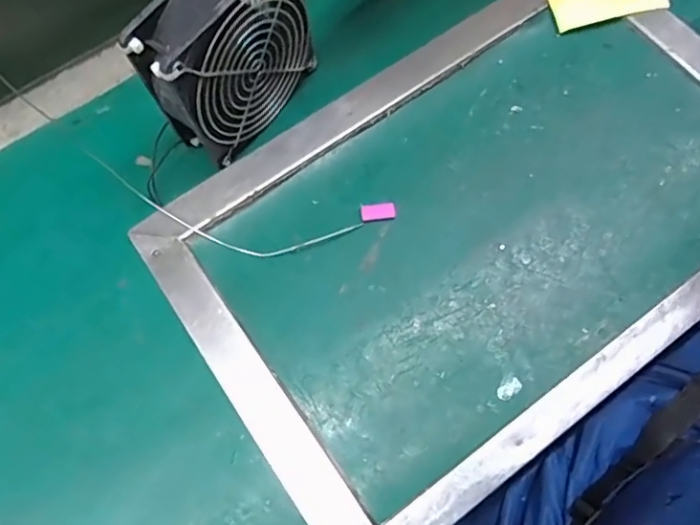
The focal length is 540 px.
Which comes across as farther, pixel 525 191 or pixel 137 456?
pixel 525 191

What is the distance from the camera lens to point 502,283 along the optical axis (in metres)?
0.380

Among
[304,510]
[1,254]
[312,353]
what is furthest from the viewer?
[1,254]

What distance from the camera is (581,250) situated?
0.382m

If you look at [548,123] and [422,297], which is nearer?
[422,297]

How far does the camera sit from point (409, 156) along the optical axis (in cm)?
42.1

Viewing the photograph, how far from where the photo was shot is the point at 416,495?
335 millimetres

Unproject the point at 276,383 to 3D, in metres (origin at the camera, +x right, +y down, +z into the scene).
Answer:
(-0.048, 0.081, 0.365)

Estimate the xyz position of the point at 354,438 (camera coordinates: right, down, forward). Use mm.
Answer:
(4, 115, 353)

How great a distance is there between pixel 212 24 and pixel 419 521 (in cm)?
31.9

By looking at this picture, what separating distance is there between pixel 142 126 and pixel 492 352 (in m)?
0.323

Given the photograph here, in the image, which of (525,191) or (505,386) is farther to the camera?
(525,191)

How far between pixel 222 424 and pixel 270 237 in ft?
0.443

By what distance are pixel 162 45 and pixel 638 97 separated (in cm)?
35.3

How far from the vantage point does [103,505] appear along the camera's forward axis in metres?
0.356

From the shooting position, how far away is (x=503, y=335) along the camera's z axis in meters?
0.367

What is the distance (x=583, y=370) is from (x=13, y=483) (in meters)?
0.378

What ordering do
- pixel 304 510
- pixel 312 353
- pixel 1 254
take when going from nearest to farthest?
pixel 304 510
pixel 312 353
pixel 1 254

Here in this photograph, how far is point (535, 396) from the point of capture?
0.349 meters

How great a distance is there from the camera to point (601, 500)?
37.1 cm

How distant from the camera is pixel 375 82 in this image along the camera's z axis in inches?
17.53

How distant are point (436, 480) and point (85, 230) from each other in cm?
30.8

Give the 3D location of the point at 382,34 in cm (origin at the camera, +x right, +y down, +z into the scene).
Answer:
(3.0, -19.7, 47.3)
